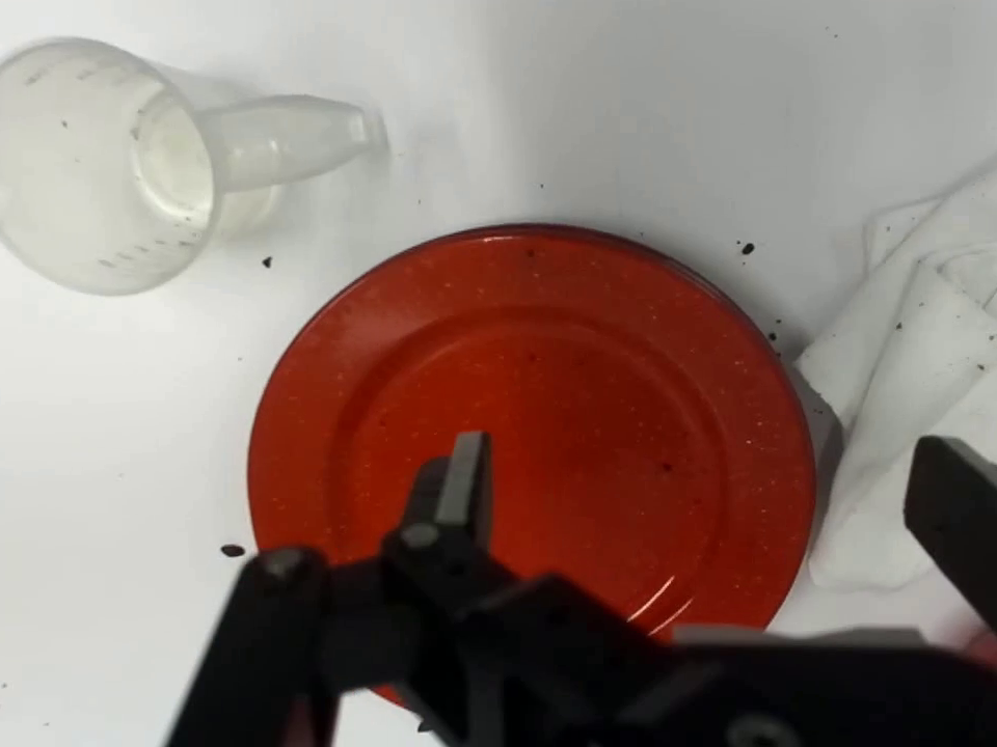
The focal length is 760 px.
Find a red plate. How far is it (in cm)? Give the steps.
Pixel: (528, 333)
Opposite edges: (283, 358), (813, 472)
Apparent size = √((813 − 283)² + (472 − 358)²) = 542 px
True size ≈ 23.9 cm
Depth = focal length × true size ÷ apparent size = 760 × 23.9 ÷ 542 = 33.5 cm
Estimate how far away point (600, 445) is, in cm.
35.8
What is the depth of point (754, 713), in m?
0.074
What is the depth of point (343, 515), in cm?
37.0
